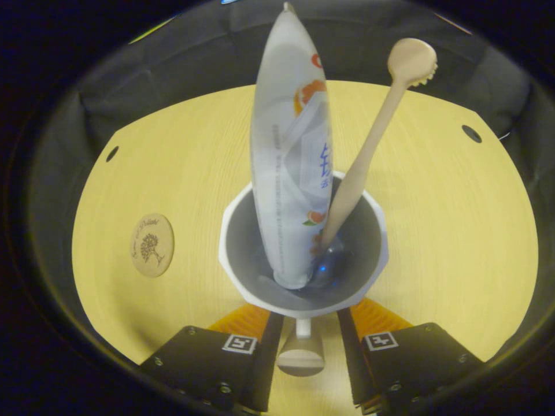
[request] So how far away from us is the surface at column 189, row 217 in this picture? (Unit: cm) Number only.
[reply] 21.6
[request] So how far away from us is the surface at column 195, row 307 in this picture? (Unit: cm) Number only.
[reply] 16.9
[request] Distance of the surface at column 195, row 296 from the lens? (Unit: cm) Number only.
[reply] 17.5
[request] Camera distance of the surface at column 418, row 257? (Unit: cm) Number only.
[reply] 15.5
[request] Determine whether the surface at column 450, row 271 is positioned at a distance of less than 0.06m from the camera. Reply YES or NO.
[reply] NO
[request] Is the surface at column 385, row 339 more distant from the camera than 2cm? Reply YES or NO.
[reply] YES
